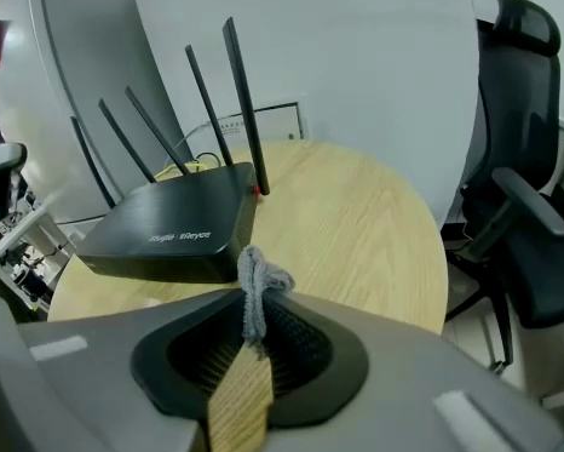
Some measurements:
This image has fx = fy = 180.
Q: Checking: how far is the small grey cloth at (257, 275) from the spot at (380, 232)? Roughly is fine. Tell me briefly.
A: The distance is about 13 cm.
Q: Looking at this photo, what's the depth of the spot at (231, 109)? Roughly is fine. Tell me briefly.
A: It's 43 cm away.
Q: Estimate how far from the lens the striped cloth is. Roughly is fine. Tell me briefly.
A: No striped cloth in view, so I can't say.
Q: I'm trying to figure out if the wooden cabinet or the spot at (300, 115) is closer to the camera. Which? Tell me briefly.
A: I can't tell, because I don't see any wooden cabinet.
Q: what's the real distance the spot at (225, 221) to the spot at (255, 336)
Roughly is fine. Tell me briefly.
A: Looks like 10 cm.
